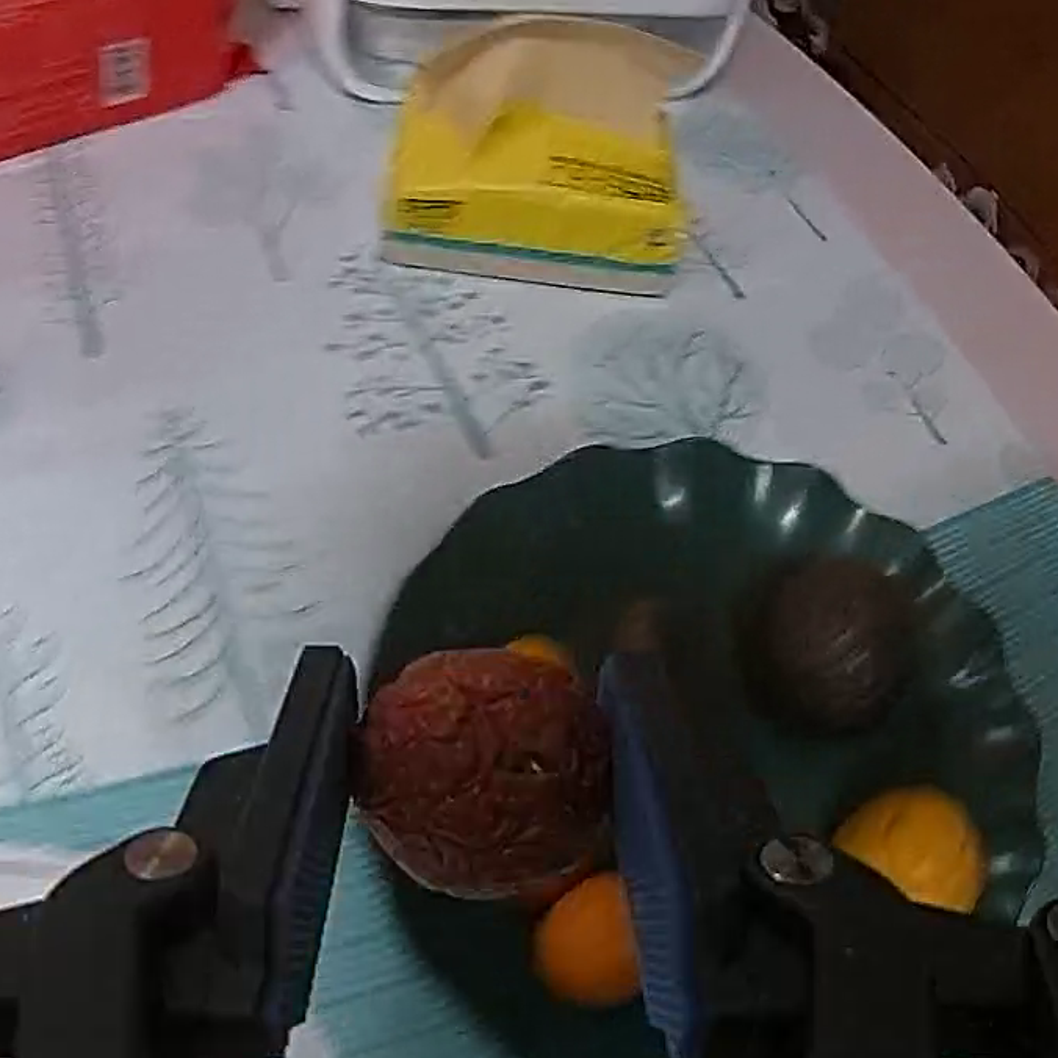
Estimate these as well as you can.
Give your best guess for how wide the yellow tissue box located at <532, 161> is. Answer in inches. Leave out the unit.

5.0

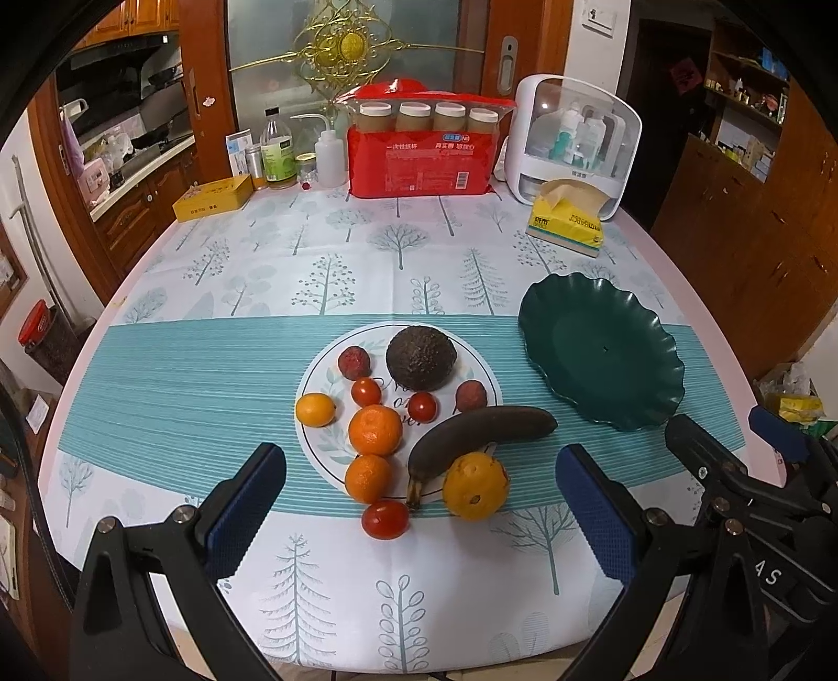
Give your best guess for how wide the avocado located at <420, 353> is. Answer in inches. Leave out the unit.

2.4

